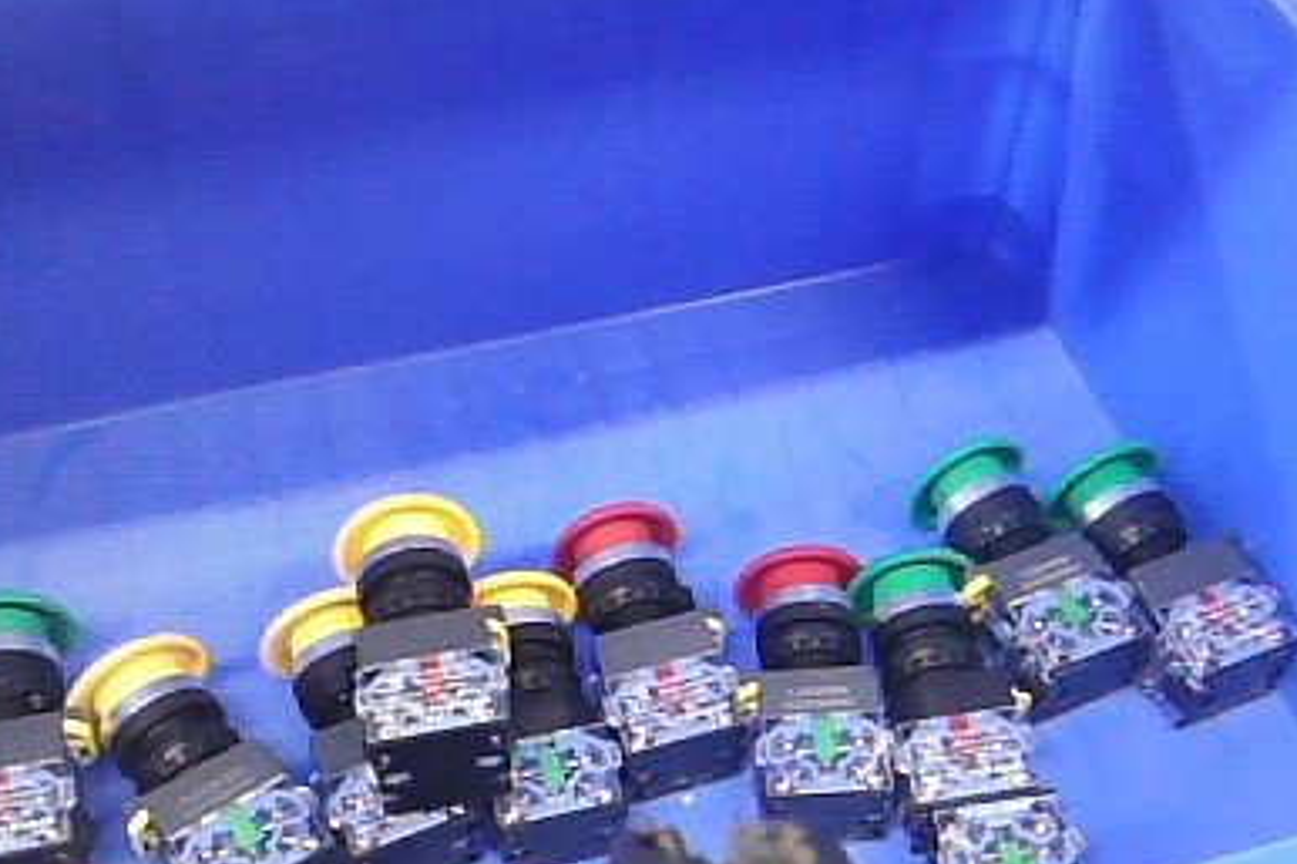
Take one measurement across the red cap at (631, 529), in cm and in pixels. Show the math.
True size ≈ 3.4 cm
Endpoints: (556, 549), (673, 518)
Size in pixels = √((673 - 556)² + (549 - 518)²) = 121 px
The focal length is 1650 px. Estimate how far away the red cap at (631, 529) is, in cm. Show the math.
Depth = focal length · true size / size in pixels = 1650 · 3.4 / 121 = 46.4 cm
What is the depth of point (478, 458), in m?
0.513
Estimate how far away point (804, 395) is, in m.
0.535
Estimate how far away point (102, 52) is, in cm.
41.5
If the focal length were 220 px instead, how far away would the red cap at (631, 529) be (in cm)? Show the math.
Depth = focal length · true size / size in pixels = 220 · 3.4 / 121 = 6.2 cm
